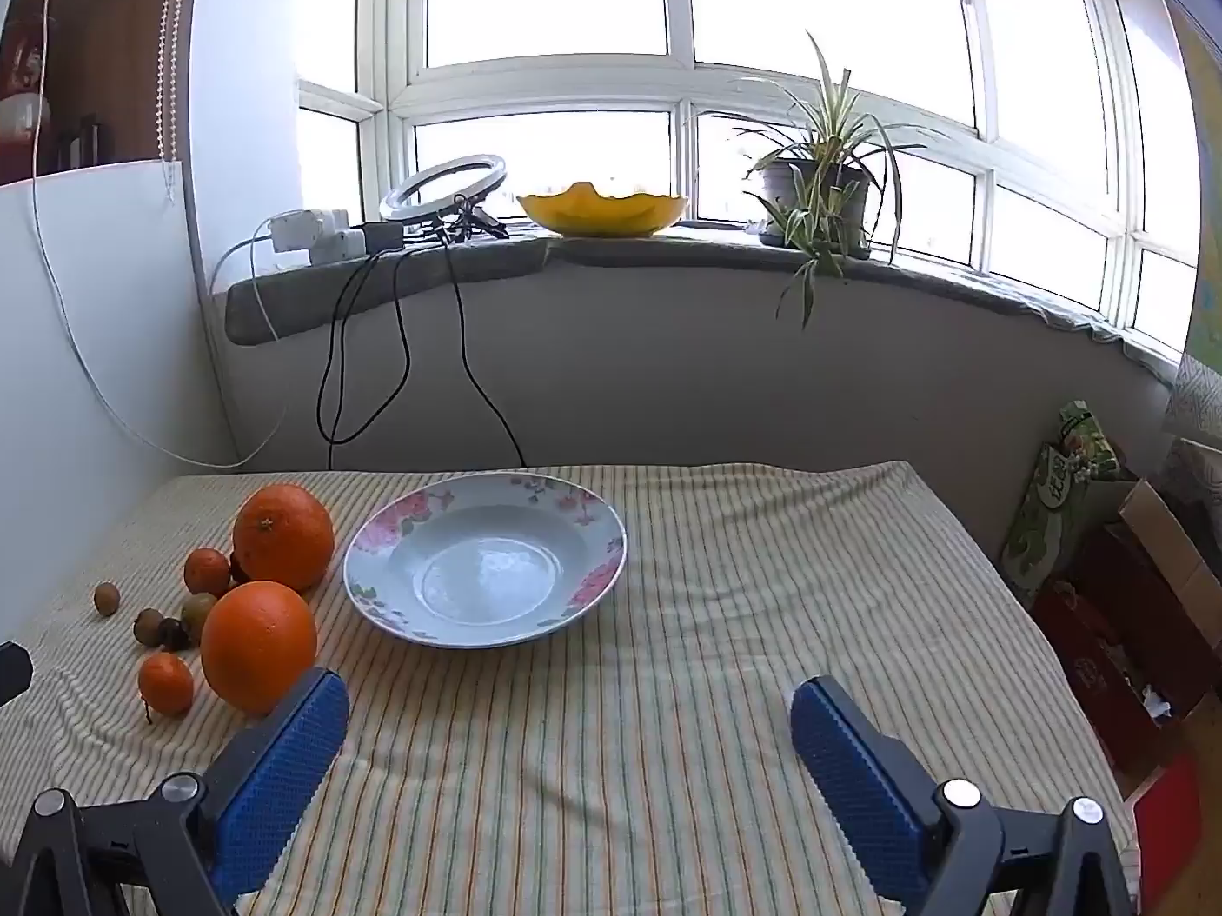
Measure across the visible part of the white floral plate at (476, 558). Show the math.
True size ≈ 17.6 cm
Edge pixels: (343, 568), (626, 552)
Size in pixels = √((626 − 343)² + (568 − 552)²) = 283 px
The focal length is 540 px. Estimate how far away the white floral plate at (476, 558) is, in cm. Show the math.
Depth = focal length × true size / size in pixels = 540 × 17.6 / 283 = 33.6 cm
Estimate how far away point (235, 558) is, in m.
0.32
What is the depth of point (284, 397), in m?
0.60
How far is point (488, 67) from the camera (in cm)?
91.0
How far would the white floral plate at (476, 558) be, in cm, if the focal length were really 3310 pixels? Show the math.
Depth = focal length × true size / size in pixels = 3310 × 17.6 / 283 = 205.9 cm
